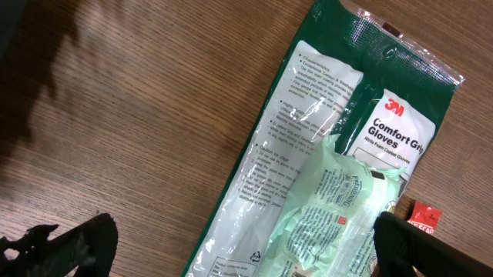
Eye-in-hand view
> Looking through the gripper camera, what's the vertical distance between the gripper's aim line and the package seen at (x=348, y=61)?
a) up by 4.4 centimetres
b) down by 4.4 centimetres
a
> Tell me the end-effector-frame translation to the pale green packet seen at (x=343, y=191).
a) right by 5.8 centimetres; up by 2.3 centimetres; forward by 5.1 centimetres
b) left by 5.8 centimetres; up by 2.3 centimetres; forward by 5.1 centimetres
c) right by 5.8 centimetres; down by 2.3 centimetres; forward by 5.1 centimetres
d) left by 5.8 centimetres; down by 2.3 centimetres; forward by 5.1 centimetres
c
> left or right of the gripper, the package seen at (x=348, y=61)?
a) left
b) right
b
